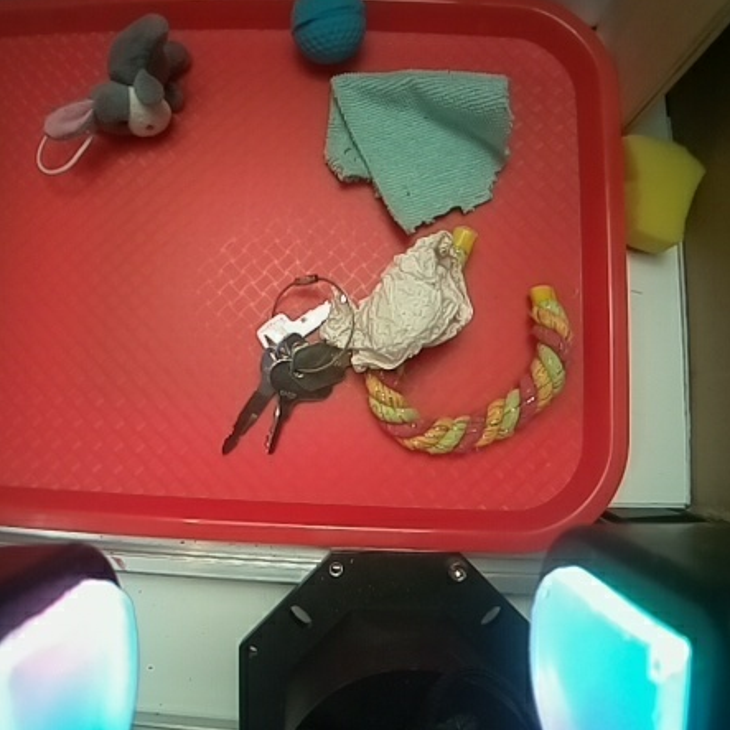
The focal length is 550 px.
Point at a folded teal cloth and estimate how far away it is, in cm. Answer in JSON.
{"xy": [425, 135], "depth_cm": 26.6}
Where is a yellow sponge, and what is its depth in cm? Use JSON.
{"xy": [659, 190], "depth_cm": 25.7}
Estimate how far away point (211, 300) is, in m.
0.277
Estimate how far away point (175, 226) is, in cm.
28.0
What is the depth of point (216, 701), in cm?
26.0
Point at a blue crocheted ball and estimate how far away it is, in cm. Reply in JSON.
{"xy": [327, 20], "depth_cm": 26.3}
